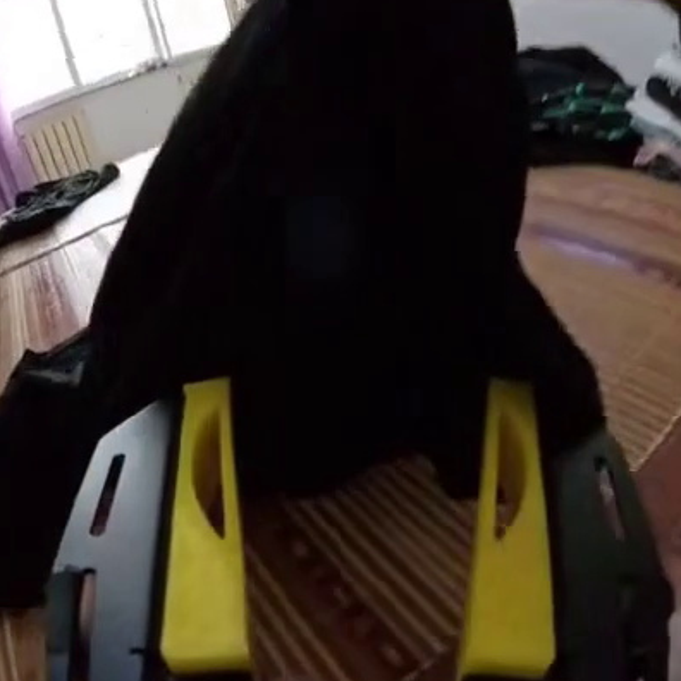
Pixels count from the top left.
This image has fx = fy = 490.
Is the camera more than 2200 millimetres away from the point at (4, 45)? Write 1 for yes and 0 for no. 1
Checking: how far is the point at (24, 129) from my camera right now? I'd say 3369 millimetres.
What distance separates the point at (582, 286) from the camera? About 445 millimetres from the camera.
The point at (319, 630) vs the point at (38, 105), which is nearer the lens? That's the point at (319, 630).
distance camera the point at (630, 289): Somewhere near 426 millimetres.
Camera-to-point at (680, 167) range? Depth: 603 millimetres.
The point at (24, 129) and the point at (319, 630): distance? Somewhere around 4530 millimetres.
